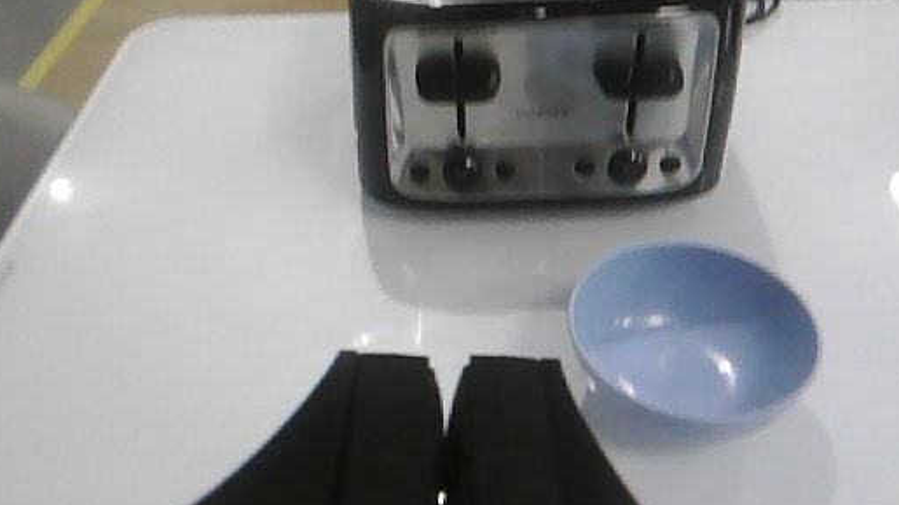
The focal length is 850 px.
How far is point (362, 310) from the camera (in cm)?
56.6
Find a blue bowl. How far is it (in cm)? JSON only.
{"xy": [686, 331], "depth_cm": 52.7}
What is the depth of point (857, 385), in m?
0.506
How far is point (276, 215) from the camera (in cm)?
64.4
